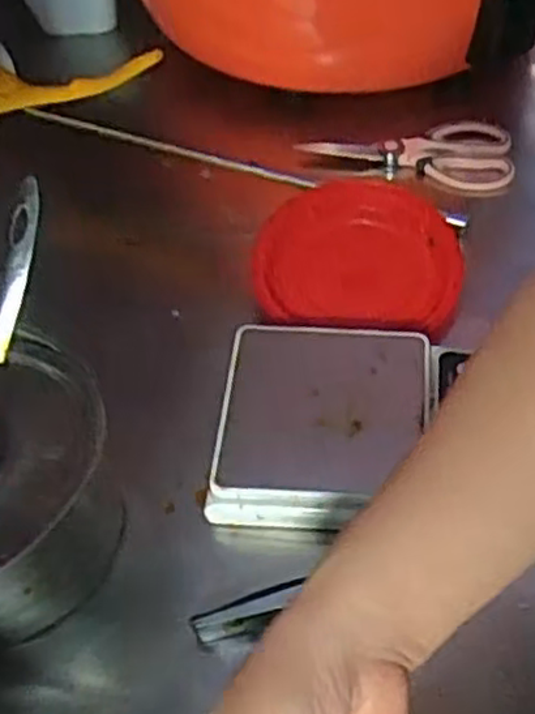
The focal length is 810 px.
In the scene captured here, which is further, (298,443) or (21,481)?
(298,443)

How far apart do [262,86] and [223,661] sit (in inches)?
22.59

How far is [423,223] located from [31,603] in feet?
1.390

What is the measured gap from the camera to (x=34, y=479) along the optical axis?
45.8 cm

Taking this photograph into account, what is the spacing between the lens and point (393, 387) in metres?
0.555

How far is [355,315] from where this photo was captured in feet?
2.134

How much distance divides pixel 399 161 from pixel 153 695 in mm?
519

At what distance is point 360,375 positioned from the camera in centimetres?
56.5

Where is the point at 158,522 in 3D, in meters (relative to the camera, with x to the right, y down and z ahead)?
(-0.072, 0.115, 0.562)

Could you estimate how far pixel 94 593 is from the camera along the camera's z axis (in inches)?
20.70

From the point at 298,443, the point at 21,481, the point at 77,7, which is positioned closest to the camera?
the point at 21,481

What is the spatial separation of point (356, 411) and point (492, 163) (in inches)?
13.33

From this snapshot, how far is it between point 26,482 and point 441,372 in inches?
11.32

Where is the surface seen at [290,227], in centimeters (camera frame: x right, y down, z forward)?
(2.3, -10.5, 69.8)

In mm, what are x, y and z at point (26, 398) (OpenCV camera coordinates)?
(-138, 28, 505)

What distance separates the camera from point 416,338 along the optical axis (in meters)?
0.583

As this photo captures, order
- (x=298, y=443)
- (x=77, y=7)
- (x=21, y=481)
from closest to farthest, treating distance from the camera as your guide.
(x=21, y=481), (x=298, y=443), (x=77, y=7)

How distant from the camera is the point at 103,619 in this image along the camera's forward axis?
1.691 ft

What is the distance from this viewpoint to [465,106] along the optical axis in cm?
80.2

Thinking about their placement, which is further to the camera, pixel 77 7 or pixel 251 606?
pixel 77 7

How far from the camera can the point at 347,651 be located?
289 millimetres

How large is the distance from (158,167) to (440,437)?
53.2 centimetres
